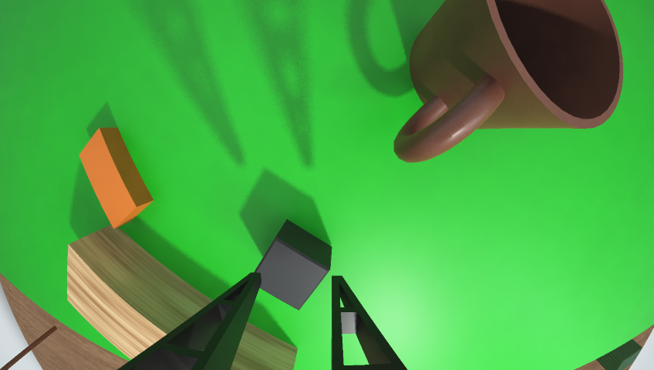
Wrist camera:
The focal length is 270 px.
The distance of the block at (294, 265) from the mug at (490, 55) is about 118 mm.
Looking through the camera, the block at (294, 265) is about 126 mm away.
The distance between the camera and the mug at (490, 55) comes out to 61 mm.
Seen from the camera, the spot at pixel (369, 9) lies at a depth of 131 mm.
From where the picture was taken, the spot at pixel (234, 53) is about 139 mm away.
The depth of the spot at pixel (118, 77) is 143 mm.
